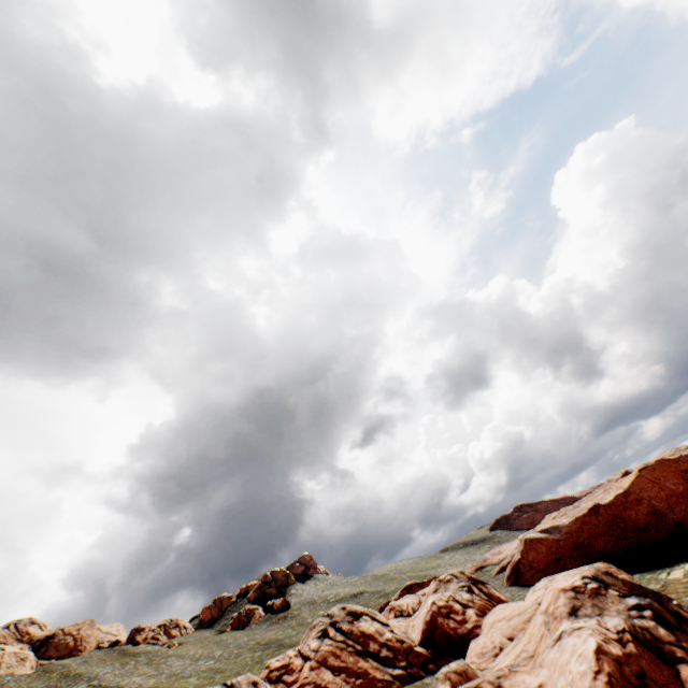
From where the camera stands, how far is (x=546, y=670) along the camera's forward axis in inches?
795

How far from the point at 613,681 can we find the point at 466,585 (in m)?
30.0

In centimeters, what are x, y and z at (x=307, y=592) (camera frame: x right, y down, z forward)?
(-818, 5652, 7812)

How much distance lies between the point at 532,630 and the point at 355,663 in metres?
17.6

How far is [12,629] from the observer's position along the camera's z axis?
243 ft

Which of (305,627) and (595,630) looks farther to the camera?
(305,627)

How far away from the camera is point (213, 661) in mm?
53312

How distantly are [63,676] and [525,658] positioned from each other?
66.8 meters

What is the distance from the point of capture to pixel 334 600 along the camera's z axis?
70375 millimetres

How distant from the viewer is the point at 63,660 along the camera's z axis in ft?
192

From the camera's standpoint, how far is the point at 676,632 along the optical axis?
62.7ft

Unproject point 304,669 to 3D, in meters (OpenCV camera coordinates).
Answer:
(-3.70, 30.69, 32.47)

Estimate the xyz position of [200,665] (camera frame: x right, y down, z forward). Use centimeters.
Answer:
(-2156, 4838, 5169)

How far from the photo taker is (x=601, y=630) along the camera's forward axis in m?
19.2

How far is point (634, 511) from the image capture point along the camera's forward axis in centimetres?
4831

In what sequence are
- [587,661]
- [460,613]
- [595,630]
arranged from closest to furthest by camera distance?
[587,661], [595,630], [460,613]

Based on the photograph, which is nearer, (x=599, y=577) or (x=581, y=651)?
(x=581, y=651)

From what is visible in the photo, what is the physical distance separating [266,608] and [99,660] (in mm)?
28720

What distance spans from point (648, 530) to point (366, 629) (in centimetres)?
4186

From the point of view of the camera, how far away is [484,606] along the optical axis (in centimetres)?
3928

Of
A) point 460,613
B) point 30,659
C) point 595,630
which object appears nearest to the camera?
point 595,630

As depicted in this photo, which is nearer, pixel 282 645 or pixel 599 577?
pixel 599 577

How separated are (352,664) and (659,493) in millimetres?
47757
